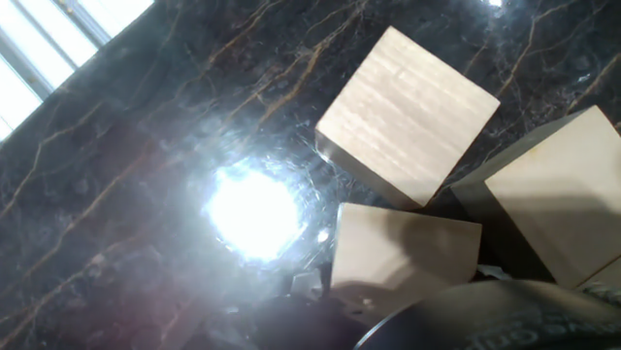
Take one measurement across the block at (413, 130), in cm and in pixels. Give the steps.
Physical span ≈ 6.0 cm
Endpoints: (347, 83), (456, 161)
Span in pixels = √((456 − 347)² + (161 − 83)²) = 134 px
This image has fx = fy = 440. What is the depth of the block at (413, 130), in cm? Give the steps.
Depth = focal length × physical span / span in pixels = 440 × 6.0 / 134 = 19.7 cm
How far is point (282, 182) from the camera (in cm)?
25.3
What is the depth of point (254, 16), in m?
0.261
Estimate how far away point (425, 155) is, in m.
0.195
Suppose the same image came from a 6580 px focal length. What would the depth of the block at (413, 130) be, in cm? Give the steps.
Depth = focal length × physical span / span in pixels = 6580 × 6.0 / 134 = 294.6 cm
